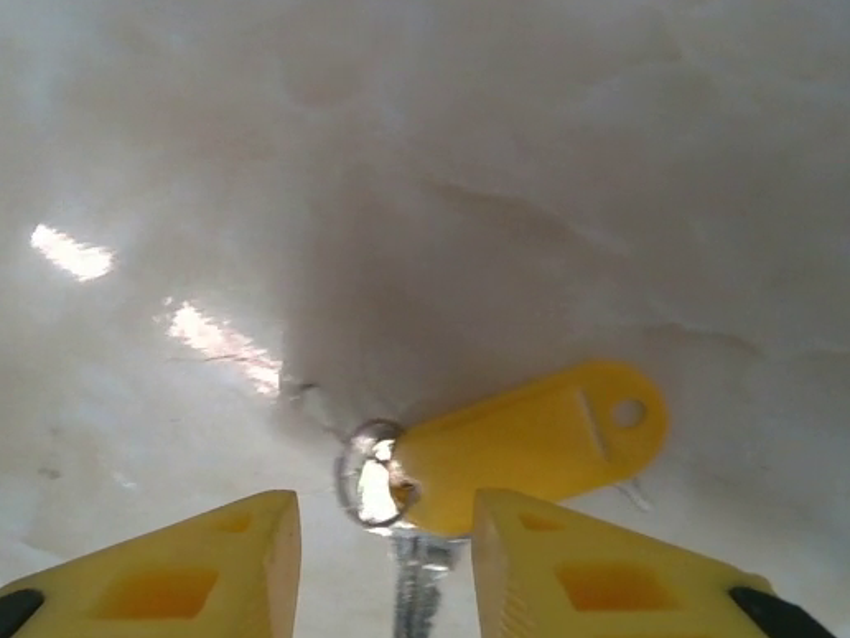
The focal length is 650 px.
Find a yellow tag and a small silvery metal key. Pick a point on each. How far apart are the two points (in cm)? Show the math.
Yellow tag: pixel (539, 442), depth ~ 11.0 cm
Small silvery metal key: pixel (415, 617), depth ~ 12.3 cm
Difference across the image ~ 4.2 cm
Depth difference = 12.3 - 11.0 = 1.3 cm
Straight-line distance = sqrt(difference across the image**2 + depth difference**2) = sqrt(4.2**2 + 1.3**2) = 4.4 cm
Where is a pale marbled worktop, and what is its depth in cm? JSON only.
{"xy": [351, 121], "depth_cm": 10.1}
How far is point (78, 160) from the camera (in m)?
0.108
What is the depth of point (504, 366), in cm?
10.8
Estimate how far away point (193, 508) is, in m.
0.123
